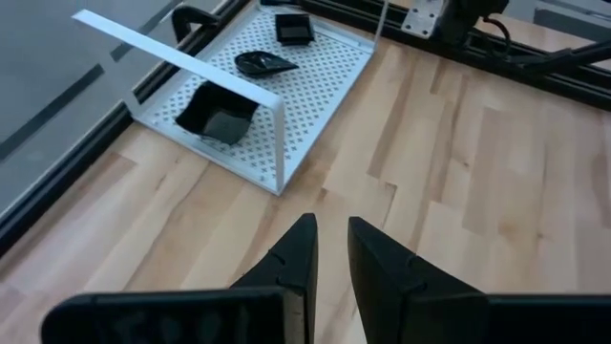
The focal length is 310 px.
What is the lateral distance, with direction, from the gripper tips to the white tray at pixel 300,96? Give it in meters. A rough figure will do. left by 0.02 m
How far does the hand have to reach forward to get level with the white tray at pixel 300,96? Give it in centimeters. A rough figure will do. 37 cm
